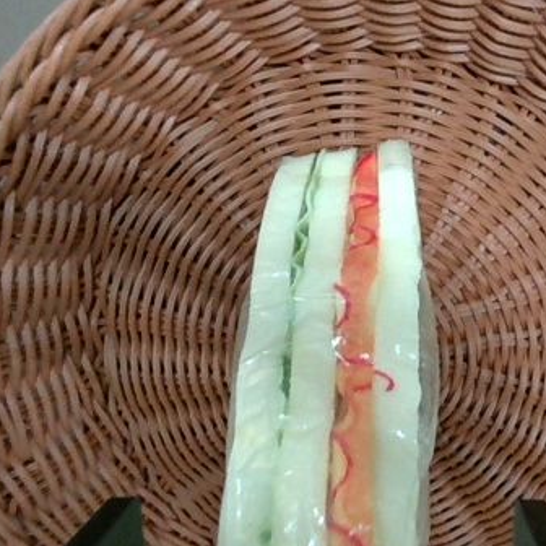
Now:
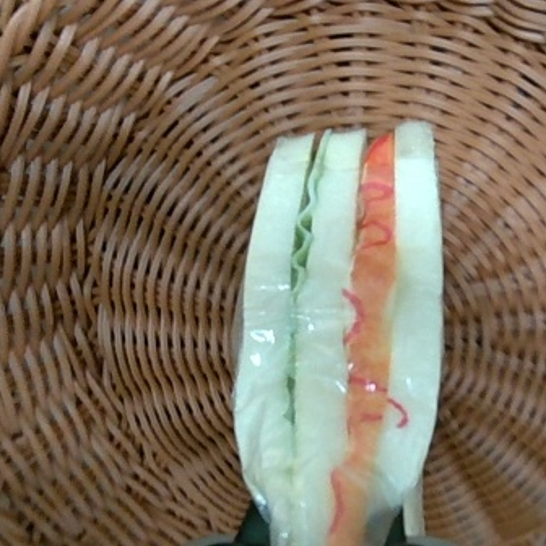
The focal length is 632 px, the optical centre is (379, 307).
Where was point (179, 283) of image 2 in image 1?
[183, 312]
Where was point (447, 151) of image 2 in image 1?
[432, 185]
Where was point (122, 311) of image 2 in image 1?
[128, 340]
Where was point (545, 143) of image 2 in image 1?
[520, 176]
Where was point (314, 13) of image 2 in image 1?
[306, 62]
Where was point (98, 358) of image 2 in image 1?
[104, 385]
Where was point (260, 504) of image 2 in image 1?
moved
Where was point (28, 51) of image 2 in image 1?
[46, 101]
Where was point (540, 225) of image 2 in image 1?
[518, 249]
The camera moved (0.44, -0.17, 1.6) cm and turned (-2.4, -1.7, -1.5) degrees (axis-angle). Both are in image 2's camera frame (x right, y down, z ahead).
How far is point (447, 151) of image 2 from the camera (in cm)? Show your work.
In image 1: (432, 185)
Lens distortion: small
Corrected for the turn = (432, 185) rotated by (2.4, 1.7, 1.5) degrees = (455, 159)
Disparity in x = 455 - 447 = 8 px, too small to triangulate
Depth ≈ 21.6 cm
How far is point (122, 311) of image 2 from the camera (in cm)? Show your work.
In image 1: (128, 340)
Lens distortion: small
Corrected for the turn = (128, 340) rotated by (2.4, 1.7, 1.5) degrees = (149, 307)
Disparity in x = 149 - 122 = 27 px
Pixels from centre = 149 - 379 = -230 px
Depth = (focal length * move right - pixels from centre * move ahead) / disparity = (632 * 0.44 - (-230) * 1.6) / 27 = (278.08 - (-368)) / 27 = 646.08 / 27 = 23.9 cm
